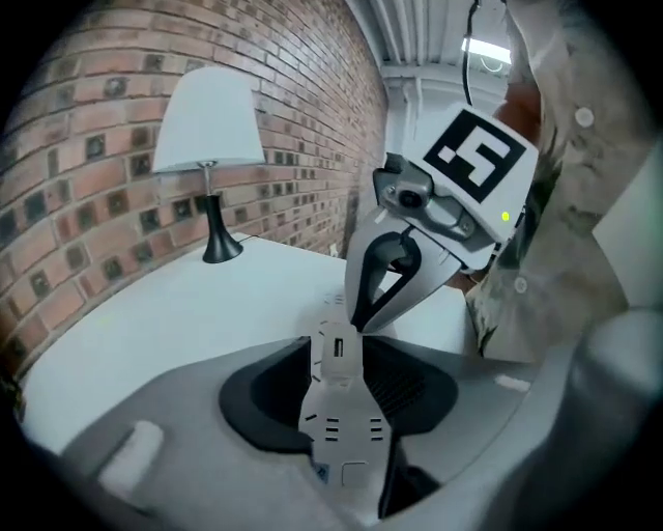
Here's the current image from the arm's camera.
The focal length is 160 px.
the spot at pixel <433, 322> distance from the table lamp located at <208, 157>: 390mm.
the table lamp located at <208, 157> compared to the strip located at <337, 399>, nearer: The strip.
measured distance the strip located at <337, 399> to the spot at pixel <382, 270>: 127mm.
measured depth of the spot at pixel <433, 322>: 181mm.
greater camera distance (the spot at pixel <423, 320>, the spot at pixel <382, 270>): The spot at pixel <423, 320>.
depth at the spot at pixel <277, 196>: 546mm.
estimated 3D distance, the spot at pixel <423, 320> to the spot at pixel <247, 334>: 219mm.
